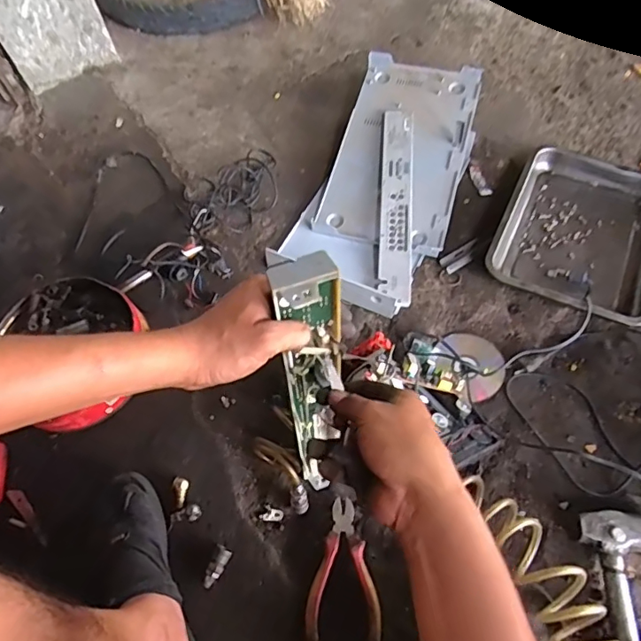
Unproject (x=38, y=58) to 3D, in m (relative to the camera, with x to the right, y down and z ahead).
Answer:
(-0.617, -0.573, 1.124)

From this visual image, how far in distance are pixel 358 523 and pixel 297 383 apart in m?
0.28

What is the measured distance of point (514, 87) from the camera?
3.676 ft

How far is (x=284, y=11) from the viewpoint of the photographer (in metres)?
1.25

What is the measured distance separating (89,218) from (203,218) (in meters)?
0.23

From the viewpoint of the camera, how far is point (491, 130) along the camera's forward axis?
106.4cm

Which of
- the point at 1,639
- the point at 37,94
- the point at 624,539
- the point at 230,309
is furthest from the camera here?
the point at 37,94

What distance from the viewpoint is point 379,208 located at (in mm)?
926

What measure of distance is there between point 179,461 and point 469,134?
0.78 metres

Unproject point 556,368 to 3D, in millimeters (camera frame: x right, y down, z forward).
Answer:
(368, 75, 801)

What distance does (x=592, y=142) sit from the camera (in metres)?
1.02

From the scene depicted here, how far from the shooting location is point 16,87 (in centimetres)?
114.7

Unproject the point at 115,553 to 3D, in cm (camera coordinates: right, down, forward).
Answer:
(-24.9, 28.3, 62.3)

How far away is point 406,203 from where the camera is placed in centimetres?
92.7

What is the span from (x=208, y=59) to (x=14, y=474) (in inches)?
39.22

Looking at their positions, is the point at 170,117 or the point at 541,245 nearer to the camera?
the point at 541,245

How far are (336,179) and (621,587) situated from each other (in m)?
0.76

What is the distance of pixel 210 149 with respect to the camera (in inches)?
41.28

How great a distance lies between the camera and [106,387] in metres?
0.36

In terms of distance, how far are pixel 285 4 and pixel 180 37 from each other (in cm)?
27.5

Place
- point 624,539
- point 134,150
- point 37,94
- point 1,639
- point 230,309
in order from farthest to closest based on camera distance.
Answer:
point 37,94 > point 134,150 > point 624,539 > point 230,309 > point 1,639

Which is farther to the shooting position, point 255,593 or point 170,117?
point 170,117

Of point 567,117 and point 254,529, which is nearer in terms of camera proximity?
point 254,529
